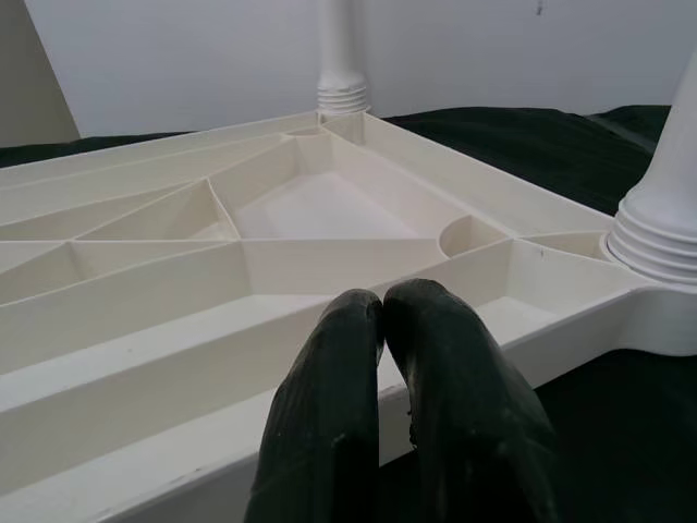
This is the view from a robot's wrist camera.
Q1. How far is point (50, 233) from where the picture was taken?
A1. 10.7 inches

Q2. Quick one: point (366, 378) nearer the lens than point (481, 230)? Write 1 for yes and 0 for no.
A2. 1

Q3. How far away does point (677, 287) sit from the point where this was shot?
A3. 6.5 inches

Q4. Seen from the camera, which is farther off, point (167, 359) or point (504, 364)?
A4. Point (167, 359)

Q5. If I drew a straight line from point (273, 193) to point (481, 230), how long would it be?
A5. 6.7 inches

